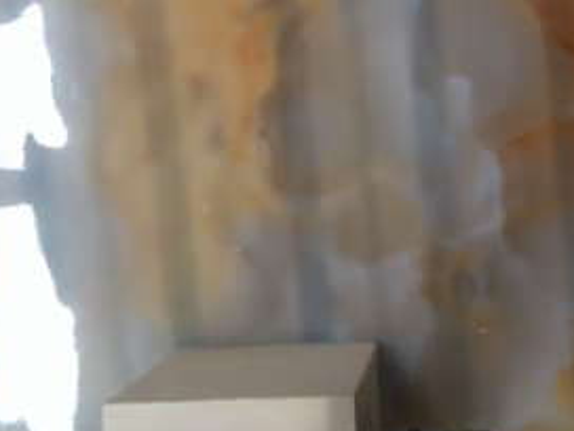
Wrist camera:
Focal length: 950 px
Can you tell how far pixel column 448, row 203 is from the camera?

approx. 27.5 cm

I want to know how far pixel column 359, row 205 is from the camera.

approx. 28.0 cm

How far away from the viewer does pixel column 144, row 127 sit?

approx. 29.1 cm

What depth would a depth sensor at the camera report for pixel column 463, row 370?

approx. 27.9 cm

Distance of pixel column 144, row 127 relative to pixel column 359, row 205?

approx. 6.8 cm

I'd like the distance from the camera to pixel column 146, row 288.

approx. 29.5 cm

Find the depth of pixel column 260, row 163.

approx. 28.5 cm

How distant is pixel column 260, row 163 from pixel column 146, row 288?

approx. 5.1 cm

